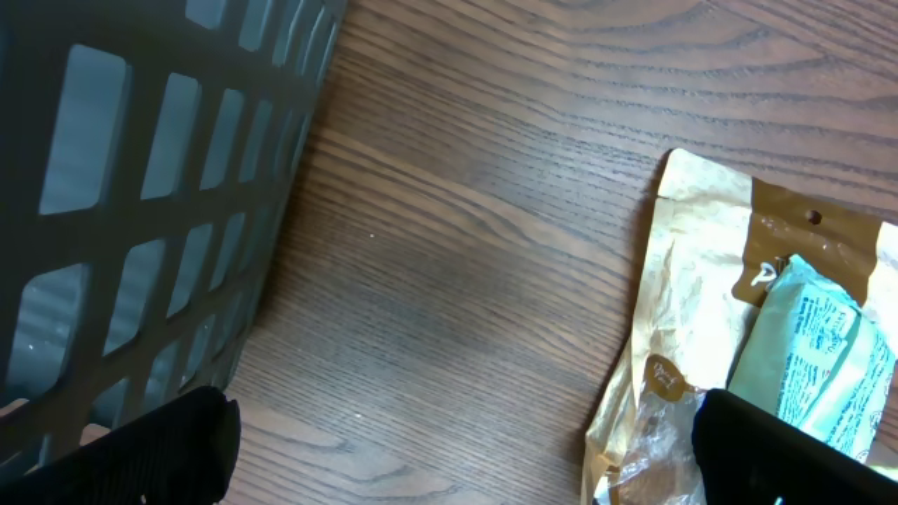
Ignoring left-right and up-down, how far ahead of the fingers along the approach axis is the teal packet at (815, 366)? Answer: Estimated 8.0 cm.
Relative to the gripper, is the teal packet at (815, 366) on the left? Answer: nope
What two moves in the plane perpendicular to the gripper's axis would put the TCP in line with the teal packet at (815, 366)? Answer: It's 15.6 cm right and 5.5 cm down in the gripper's frame.
